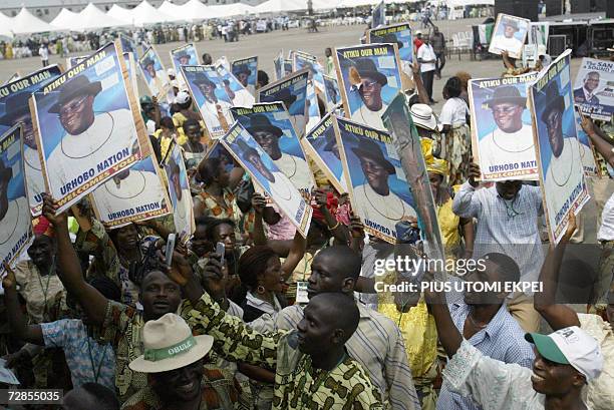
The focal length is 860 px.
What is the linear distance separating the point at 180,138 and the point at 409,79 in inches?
109

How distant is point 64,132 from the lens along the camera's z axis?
4.63 metres

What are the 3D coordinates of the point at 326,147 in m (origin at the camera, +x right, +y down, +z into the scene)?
(0.14, -0.42, 6.27)

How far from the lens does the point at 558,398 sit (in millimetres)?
3133

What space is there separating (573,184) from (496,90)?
6.54ft

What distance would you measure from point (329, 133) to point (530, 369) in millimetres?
3106

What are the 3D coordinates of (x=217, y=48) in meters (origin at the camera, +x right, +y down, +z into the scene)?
(-5.20, -9.07, 50.06)

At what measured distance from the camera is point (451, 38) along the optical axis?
34.7 m

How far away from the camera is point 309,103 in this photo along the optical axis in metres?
8.92

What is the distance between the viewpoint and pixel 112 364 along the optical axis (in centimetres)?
417

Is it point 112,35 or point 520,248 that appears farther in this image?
point 112,35

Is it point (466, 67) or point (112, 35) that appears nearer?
point (466, 67)

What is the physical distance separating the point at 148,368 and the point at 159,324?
19 centimetres

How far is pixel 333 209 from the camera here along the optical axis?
6.33 metres

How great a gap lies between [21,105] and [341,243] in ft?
7.35

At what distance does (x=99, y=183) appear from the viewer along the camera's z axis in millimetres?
4500

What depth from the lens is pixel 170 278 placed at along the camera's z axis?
3.86 m

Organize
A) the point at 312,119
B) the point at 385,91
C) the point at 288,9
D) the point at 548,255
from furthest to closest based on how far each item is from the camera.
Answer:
1. the point at 288,9
2. the point at 312,119
3. the point at 385,91
4. the point at 548,255

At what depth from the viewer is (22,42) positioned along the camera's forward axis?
69625 mm

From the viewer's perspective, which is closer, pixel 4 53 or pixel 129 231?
pixel 129 231

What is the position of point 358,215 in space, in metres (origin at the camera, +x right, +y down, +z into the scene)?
(0.31, 0.06, 5.17)

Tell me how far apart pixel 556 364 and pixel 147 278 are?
183cm

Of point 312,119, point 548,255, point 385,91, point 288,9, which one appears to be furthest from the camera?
point 288,9
